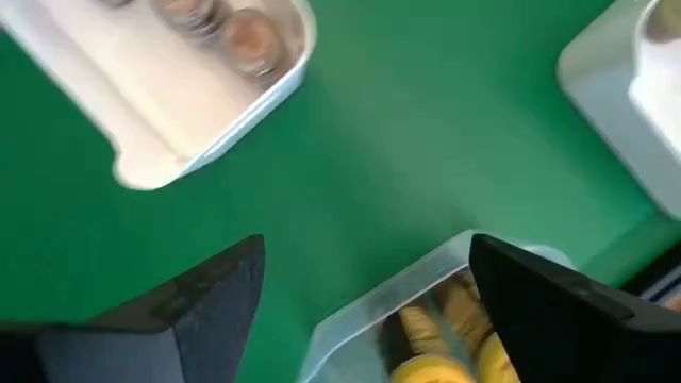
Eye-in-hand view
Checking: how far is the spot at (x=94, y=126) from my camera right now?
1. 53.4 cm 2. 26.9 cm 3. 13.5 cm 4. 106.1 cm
2.
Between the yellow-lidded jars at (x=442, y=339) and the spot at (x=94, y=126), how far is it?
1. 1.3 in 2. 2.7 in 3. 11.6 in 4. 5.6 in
3.
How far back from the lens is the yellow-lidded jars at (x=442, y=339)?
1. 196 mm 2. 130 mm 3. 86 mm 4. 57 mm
1.
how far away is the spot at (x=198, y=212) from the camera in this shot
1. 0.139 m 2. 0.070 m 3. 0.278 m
3.
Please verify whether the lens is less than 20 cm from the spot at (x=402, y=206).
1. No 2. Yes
1.
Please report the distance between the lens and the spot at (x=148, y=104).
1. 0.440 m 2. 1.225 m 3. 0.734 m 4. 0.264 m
4.
